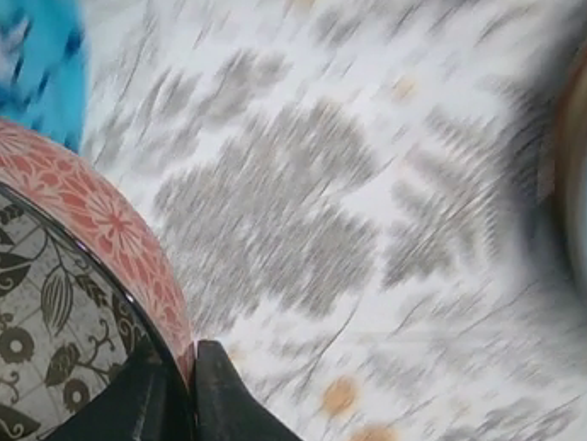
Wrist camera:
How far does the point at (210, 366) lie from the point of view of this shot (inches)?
4.7in

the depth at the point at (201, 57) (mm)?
302mm

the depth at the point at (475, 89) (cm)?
34.3cm

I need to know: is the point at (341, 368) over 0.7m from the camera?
no

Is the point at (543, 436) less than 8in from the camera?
no

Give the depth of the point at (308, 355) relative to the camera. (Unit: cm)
34.9cm

